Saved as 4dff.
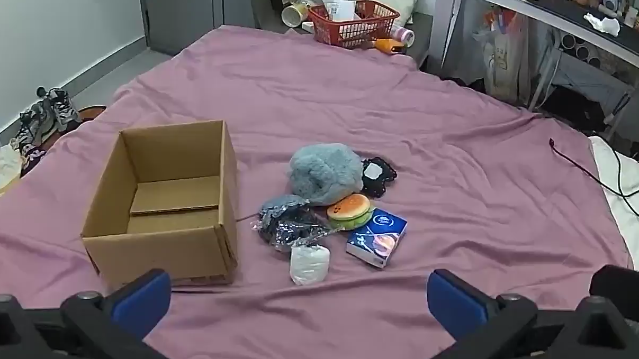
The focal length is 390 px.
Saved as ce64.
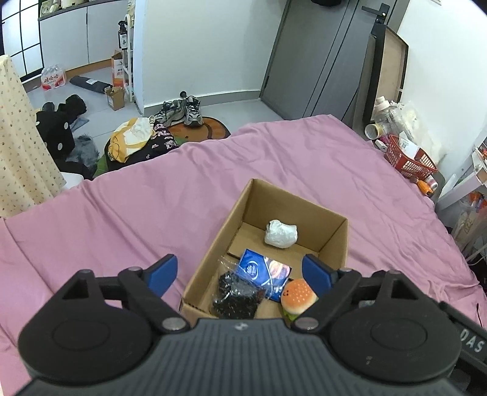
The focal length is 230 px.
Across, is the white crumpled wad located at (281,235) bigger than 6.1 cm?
nope

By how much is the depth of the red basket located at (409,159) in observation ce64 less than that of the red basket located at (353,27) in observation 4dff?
30.6 cm

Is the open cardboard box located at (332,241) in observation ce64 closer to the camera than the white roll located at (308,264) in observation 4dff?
yep

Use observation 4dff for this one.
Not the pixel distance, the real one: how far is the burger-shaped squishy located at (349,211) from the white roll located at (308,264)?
8.5 cm

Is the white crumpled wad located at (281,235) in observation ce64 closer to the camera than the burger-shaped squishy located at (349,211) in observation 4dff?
yep

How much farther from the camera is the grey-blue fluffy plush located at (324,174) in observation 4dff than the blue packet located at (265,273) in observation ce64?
16.7 cm

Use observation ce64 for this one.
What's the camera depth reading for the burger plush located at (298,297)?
25.1 cm

